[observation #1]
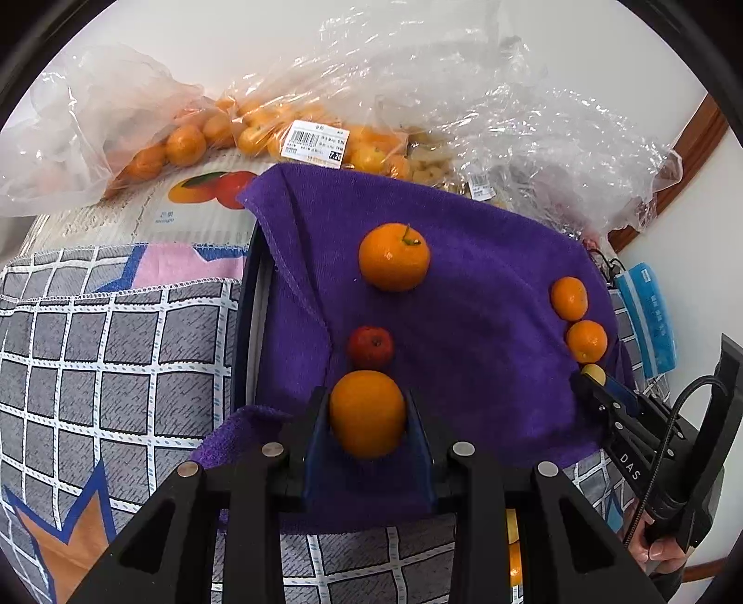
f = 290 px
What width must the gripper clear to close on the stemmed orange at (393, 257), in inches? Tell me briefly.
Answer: I'd say 1.7 inches.
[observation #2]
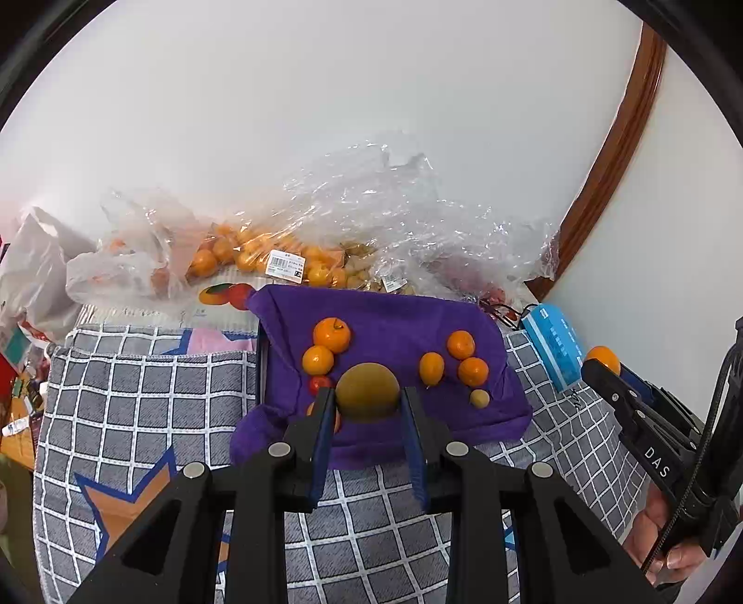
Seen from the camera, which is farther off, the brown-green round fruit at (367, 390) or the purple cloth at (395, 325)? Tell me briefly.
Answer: Looks like the purple cloth.
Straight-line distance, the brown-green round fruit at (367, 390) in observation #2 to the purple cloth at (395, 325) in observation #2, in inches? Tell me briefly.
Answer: They're about 11.3 inches apart.
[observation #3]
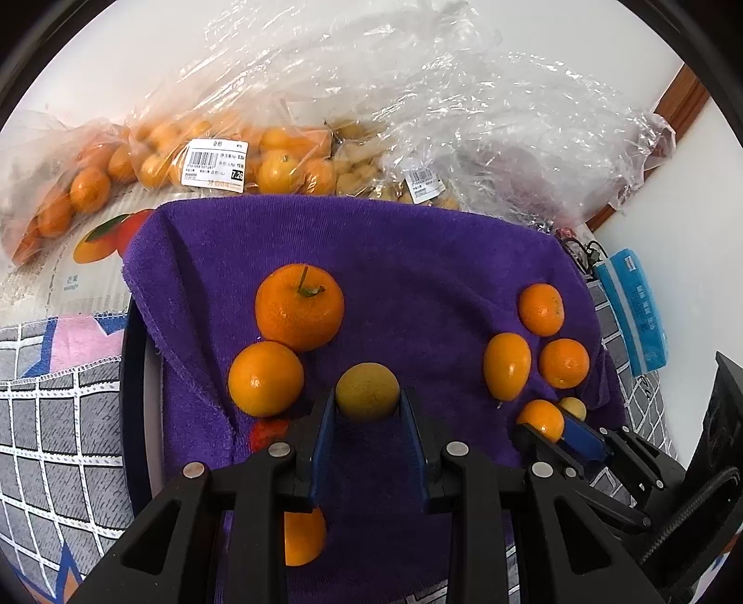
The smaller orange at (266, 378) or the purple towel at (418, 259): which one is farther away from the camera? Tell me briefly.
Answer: My answer is the purple towel.
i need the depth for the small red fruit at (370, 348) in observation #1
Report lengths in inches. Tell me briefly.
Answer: Estimated at 5.6 inches.
